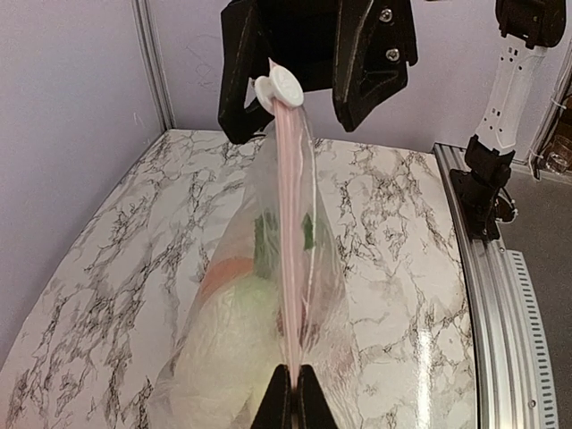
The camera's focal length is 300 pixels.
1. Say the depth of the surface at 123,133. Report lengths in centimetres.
The camera is 62.2 centimetres from the surface at 123,133.
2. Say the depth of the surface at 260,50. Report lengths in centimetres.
The camera is 13.3 centimetres from the surface at 260,50.
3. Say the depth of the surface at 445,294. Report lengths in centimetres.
The camera is 40.4 centimetres from the surface at 445,294.
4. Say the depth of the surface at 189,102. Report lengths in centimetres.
The camera is 73.3 centimetres from the surface at 189,102.
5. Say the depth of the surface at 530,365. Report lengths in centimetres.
The camera is 30.5 centimetres from the surface at 530,365.
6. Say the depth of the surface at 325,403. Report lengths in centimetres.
The camera is 6.8 centimetres from the surface at 325,403.
